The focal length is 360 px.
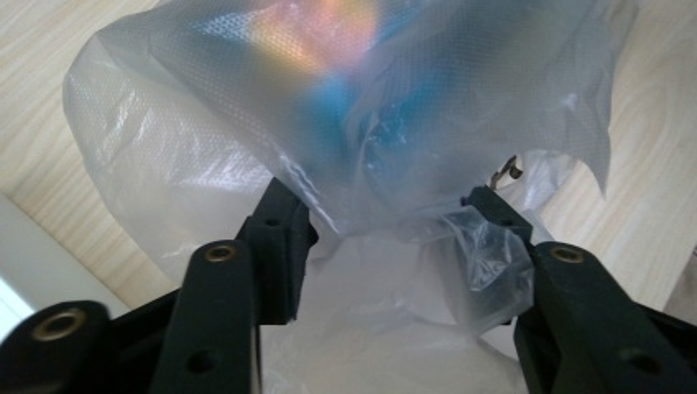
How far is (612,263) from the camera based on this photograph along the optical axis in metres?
0.207

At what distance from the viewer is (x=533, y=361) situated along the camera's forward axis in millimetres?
69

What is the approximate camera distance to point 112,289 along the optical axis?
19.7 centimetres

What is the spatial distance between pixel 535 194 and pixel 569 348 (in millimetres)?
179

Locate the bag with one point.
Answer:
[329,105]

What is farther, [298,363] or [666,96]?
[666,96]

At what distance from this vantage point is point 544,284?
68 mm

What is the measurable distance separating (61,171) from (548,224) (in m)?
0.295

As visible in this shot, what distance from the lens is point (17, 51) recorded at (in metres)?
0.236

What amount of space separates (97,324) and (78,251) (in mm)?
184

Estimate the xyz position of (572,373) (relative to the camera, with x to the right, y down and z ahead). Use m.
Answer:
(0.035, 0.027, 0.055)

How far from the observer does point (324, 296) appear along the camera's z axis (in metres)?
0.202

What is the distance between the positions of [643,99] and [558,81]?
2.30 inches

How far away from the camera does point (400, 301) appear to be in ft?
0.664

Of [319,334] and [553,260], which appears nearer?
[553,260]

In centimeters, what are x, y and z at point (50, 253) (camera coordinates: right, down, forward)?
(-16.7, 3.1, 19.7)

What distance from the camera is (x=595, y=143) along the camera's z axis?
22.5 cm

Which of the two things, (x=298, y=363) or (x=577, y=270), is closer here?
(x=577, y=270)
